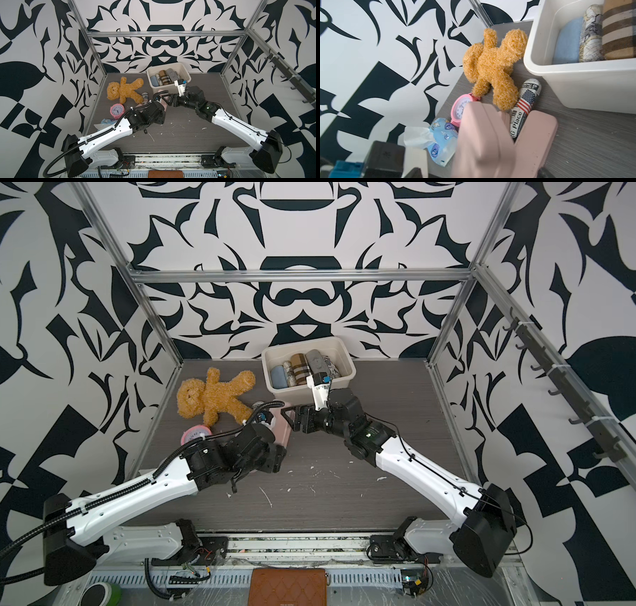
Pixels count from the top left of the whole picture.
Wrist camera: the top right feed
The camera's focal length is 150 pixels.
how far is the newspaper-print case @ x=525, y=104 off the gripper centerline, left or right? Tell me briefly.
About 4.2 inches right, I think.
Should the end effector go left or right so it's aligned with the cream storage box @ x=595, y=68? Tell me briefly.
Right, no doubt.
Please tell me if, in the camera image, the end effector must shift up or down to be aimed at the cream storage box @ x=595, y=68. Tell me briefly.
Looks like up.
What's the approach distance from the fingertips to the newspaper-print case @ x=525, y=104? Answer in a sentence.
That'd be 10.2 inches.
